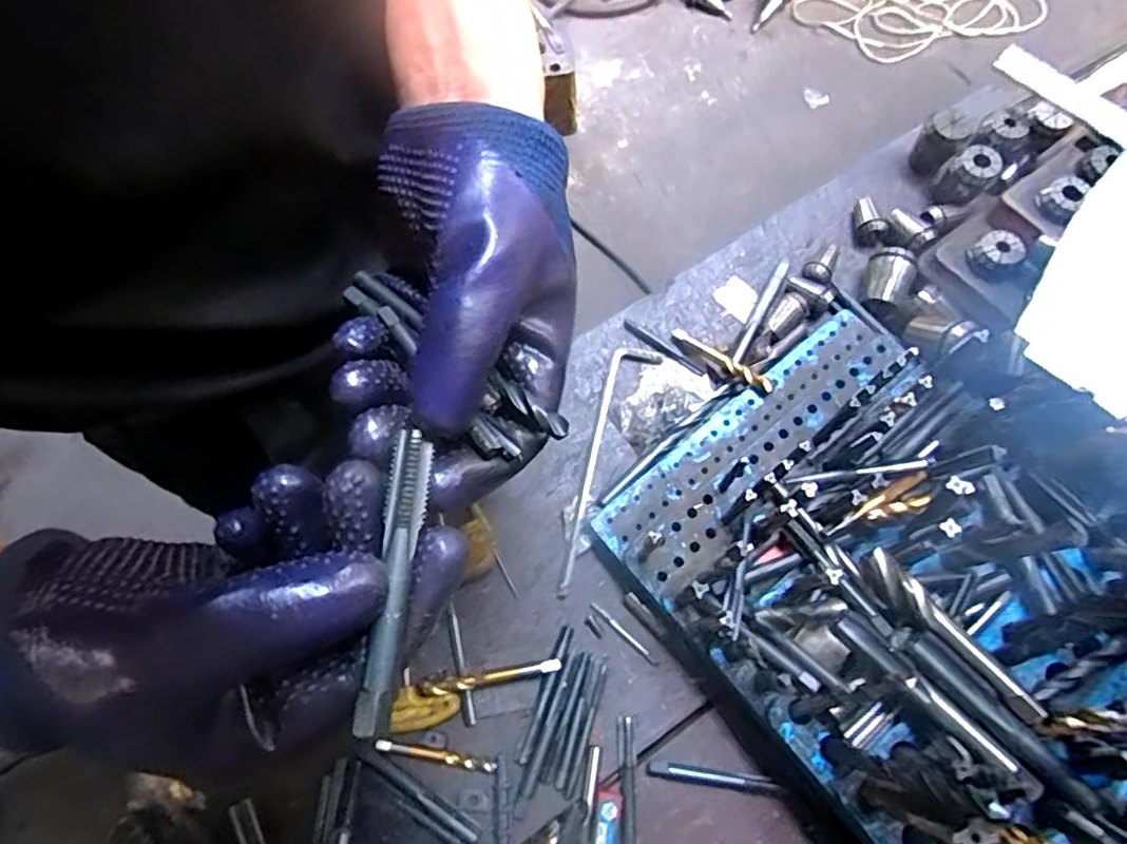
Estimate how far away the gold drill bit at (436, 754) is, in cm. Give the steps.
Edge pixels: (375, 742), (497, 768)
Real span ≈ 7.1 cm
Apparent span = √((497 − 375)² + (768 − 742)²) = 125 px
Focal length ≈ 640 px
Distance from the camera = focal length × real span ÷ apparent span = 640 × 7.1 ÷ 125 = 36.4 cm
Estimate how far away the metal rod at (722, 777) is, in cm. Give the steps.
Edge pixels: (645, 768), (781, 788)
Real span ≈ 7.7 cm
Apparent span = √((781 − 645)² + (788 − 768)²) = 137 px
Distance from the camera = focal length × real span ÷ apparent span = 640 × 7.7 ÷ 137 = 36.0 cm
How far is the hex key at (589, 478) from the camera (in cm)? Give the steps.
Edge pixels: (658, 353), (557, 597)
Real span ≈ 17.5 cm
Apparent span = √((658 − 557)² + (597 − 353)²) = 264 px
Distance from the camera = focal length × real span ÷ apparent span = 640 × 17.5 ÷ 264 = 42.4 cm
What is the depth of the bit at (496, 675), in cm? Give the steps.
Edge pixels: (417, 691), (561, 666)
Real span ≈ 8.5 cm
Apparent span = √((561 − 417)² + (691 − 666)²) = 146 px
Distance from the camera = focal length × real span ÷ apparent span = 640 × 8.5 ÷ 146 = 37.3 cm
